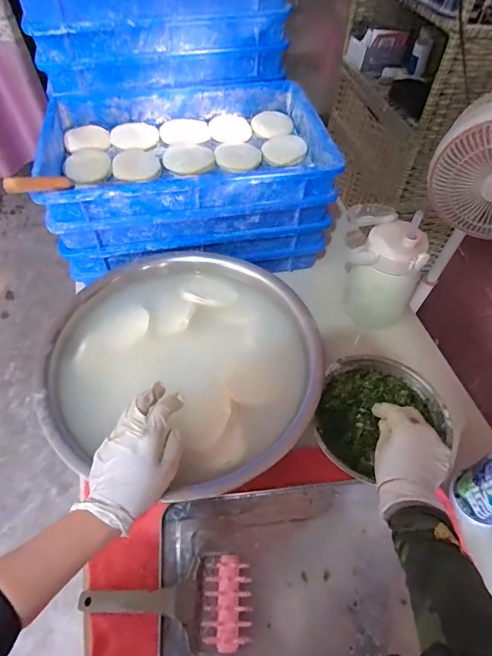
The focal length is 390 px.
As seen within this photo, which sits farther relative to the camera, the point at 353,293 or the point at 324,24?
the point at 324,24

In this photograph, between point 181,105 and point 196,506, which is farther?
point 181,105

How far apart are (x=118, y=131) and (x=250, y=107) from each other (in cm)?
26.0

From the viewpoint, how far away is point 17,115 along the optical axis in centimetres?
175.5

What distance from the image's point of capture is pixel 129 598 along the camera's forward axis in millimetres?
455

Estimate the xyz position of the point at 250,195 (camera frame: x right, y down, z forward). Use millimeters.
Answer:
(7, -207, 610)

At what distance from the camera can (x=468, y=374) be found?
1.358 metres

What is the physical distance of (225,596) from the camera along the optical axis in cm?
43.2

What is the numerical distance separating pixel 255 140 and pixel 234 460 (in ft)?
1.953

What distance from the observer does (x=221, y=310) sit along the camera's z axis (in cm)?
60.2

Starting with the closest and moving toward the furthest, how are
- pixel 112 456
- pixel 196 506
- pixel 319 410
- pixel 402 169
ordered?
1. pixel 112 456
2. pixel 196 506
3. pixel 319 410
4. pixel 402 169

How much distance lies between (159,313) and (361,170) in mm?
1019

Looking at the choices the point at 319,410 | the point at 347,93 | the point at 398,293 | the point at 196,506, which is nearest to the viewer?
the point at 196,506

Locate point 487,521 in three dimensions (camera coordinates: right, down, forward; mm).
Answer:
(299, 240, 484)

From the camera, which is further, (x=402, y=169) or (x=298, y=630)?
(x=402, y=169)

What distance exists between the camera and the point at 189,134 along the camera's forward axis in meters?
0.757

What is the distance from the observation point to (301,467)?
539 millimetres

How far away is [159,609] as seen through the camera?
1.443 feet

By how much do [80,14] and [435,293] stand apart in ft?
4.644

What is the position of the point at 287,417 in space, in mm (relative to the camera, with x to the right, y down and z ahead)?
(56, 122, 531)

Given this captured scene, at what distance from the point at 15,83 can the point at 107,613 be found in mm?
1987

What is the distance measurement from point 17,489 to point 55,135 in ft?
3.631

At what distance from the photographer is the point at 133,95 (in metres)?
0.730
